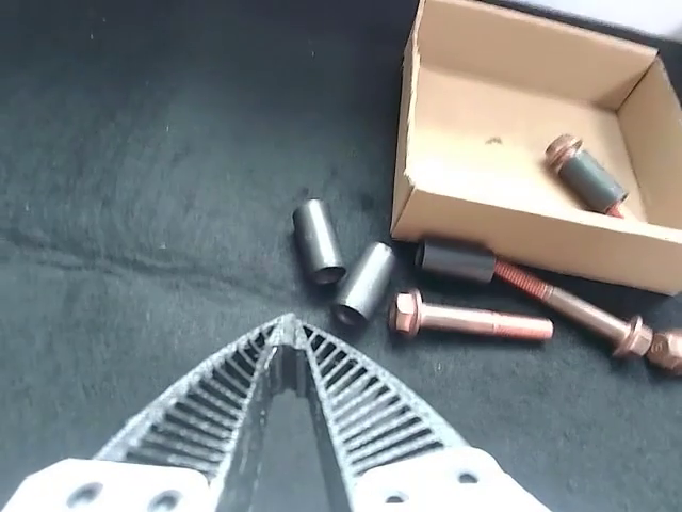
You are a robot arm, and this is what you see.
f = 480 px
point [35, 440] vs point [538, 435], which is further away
point [538, 435]
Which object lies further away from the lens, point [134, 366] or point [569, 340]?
point [569, 340]
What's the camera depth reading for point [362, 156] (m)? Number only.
0.249
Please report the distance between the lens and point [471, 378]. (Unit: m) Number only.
0.194
